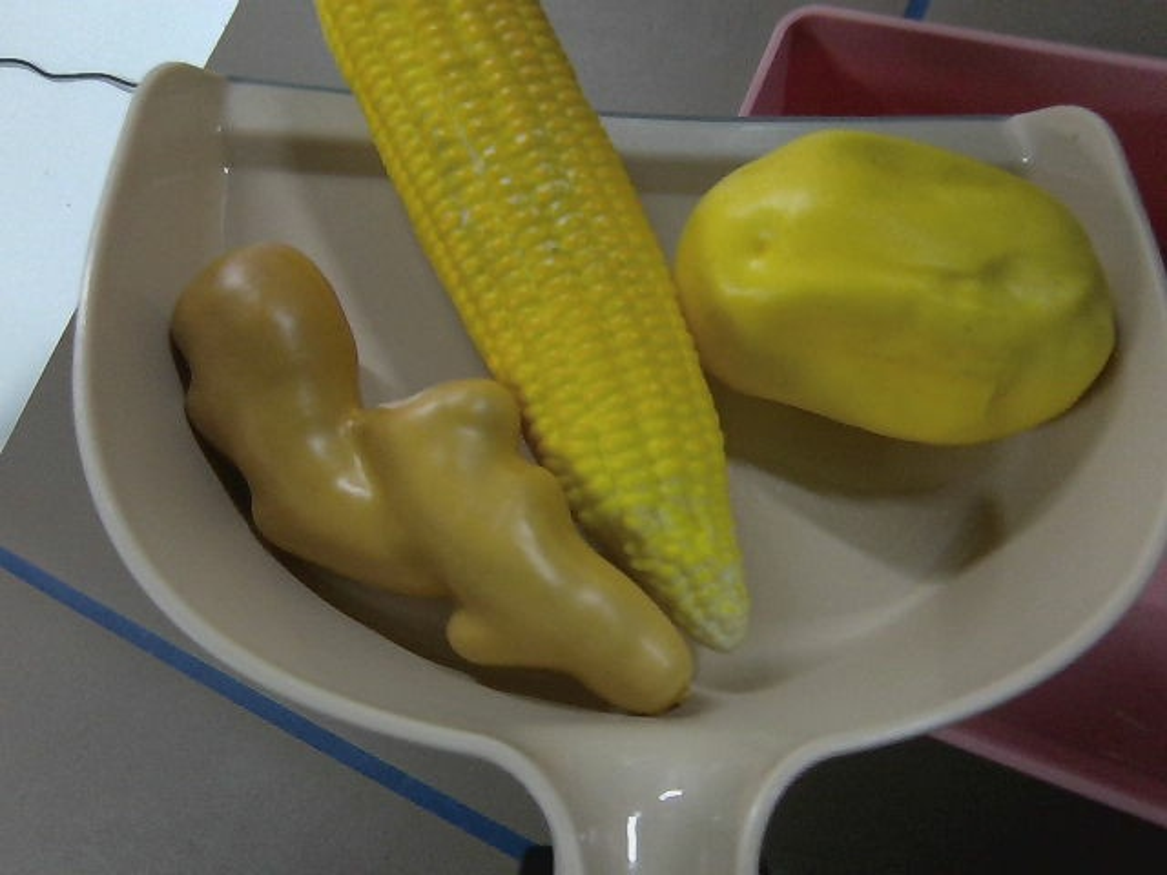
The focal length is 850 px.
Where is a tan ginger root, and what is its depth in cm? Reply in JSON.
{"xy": [411, 496], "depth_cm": 15.3}
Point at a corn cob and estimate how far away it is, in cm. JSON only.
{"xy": [507, 174], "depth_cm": 17.2}
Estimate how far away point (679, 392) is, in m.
0.170
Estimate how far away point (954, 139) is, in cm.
21.8
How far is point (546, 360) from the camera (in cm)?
16.9
